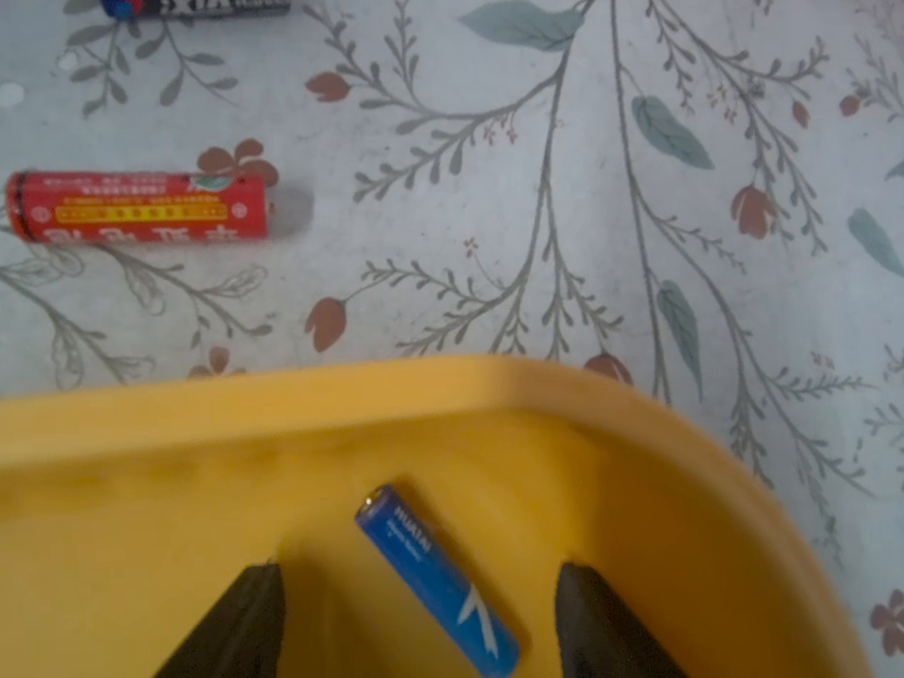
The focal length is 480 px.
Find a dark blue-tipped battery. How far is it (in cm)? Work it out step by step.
Position in the image: (388, 521)
Edges: (368, 496), (512, 672)
Span in pixels = √((512 − 368)² + (672 − 496)²) = 227 px
Physical span ≈ 4.6 cm
Depth = focal length × physical span ÷ span in pixels = 480 × 4.6 ÷ 227 = 9.7 cm
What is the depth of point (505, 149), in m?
0.136
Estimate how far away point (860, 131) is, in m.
0.169
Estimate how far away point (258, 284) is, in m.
0.115
